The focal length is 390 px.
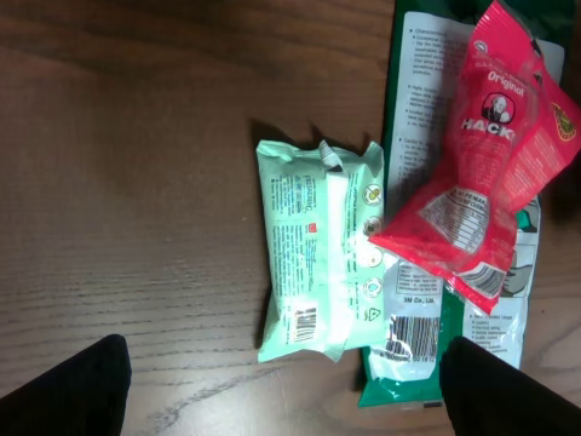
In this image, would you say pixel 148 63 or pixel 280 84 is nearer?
pixel 148 63

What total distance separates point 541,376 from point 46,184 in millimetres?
391

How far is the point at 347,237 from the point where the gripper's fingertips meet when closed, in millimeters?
142

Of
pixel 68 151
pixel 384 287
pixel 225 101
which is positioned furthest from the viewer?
pixel 384 287

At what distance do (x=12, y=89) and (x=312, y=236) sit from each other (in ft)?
0.569

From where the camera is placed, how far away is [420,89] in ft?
0.826

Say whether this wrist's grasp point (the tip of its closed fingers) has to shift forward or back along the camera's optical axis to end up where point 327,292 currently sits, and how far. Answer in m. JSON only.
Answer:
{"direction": "forward", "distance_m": 0.137}

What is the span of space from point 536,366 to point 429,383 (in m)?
0.117

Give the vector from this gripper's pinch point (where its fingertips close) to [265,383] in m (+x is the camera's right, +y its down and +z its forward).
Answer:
(-0.013, 0.073, 0.158)

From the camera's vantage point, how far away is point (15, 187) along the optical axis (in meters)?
0.199

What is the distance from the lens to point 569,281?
32.8cm

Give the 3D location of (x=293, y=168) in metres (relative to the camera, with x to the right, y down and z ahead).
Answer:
(0.002, -0.027, 0.220)

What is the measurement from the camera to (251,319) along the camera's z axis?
9.68 inches

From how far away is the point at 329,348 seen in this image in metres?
0.246

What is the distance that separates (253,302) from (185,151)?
10.0cm

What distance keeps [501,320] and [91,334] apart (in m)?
0.273

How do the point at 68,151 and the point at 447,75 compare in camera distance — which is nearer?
the point at 68,151

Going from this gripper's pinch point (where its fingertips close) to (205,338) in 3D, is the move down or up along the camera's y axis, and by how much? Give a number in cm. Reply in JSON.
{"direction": "down", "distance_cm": 4.0}

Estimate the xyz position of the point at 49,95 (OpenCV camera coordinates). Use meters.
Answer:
(-0.125, -0.064, 0.199)

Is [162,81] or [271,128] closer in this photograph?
[162,81]

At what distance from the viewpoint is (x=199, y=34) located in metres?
0.218

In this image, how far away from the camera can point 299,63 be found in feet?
0.780

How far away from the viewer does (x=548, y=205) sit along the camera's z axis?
0.312m

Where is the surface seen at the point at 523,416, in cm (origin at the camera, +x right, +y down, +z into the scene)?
(3.8, 3.3, 6.5)

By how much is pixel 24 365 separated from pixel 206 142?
158 mm

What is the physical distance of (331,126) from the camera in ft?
0.814

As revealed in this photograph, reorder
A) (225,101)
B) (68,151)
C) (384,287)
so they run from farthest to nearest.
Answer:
(384,287), (225,101), (68,151)
